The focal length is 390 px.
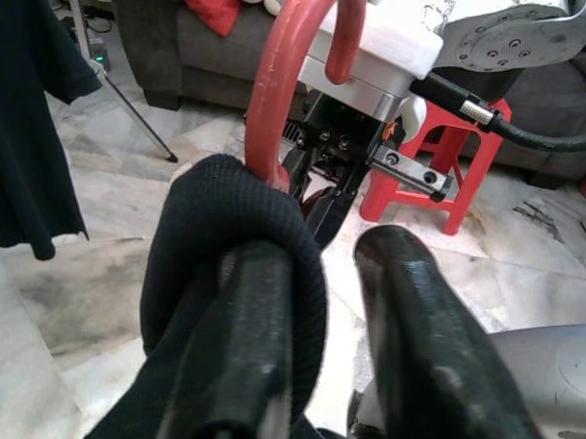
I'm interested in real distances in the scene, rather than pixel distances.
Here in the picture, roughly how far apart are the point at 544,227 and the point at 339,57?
5.224ft

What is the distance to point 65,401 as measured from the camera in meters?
0.800

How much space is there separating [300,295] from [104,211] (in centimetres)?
116.8

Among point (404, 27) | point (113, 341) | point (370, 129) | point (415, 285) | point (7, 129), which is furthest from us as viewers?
point (113, 341)

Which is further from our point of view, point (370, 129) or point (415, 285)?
point (370, 129)

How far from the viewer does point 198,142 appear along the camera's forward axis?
1389mm

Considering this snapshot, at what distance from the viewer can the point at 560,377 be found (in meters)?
0.259

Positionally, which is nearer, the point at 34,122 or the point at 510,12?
the point at 510,12

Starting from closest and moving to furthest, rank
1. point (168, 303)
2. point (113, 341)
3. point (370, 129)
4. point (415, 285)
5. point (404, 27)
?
point (415, 285)
point (168, 303)
point (404, 27)
point (370, 129)
point (113, 341)

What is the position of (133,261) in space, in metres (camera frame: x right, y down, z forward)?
(-0.420, 0.111, 1.023)

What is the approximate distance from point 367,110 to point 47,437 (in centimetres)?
91.1

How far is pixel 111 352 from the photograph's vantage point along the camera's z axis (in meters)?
0.872

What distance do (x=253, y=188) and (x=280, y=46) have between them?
0.099ft

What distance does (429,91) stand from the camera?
0.563 feet

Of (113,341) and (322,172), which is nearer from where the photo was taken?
(322,172)

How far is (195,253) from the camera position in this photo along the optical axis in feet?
0.299

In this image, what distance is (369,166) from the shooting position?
0.201 m

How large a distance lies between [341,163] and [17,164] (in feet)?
2.307

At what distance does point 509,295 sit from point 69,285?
48.32 inches

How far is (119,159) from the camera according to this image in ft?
4.154

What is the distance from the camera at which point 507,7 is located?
0.200 metres

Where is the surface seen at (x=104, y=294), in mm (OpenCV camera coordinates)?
(-463, 184, 956)

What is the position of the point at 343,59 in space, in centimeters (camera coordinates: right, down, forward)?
(1.6, -4.9, 11.8)
